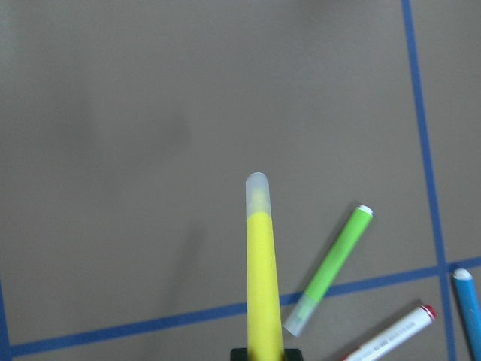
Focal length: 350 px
(1) What size is the green pen near (361, 217) along its longest edge in centimetres? A rough figure will do.
Solution: Approximately 14 cm
(2) Where along the depth axis is the green pen near (361, 217), counting from the camera in centimetres? A rough figure will do.
Solution: Approximately 33 cm
(3) Does the green pen near (361, 217) surpass 4 cm in width? Yes or no?
Solution: No
